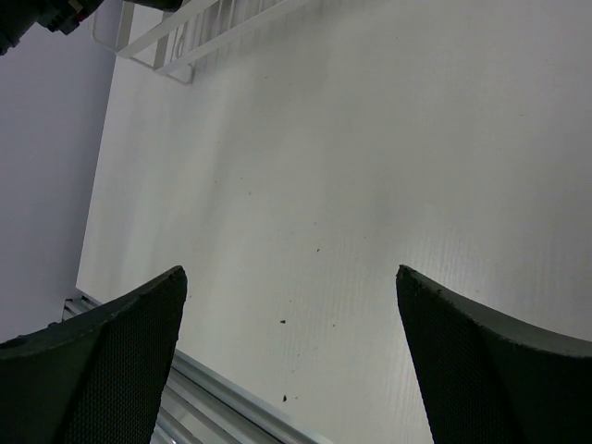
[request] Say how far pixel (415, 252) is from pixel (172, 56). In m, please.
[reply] 0.508 meters
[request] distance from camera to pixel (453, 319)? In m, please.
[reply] 0.095 meters
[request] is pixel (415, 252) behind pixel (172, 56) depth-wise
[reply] no
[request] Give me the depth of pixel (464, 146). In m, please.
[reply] 0.251 meters
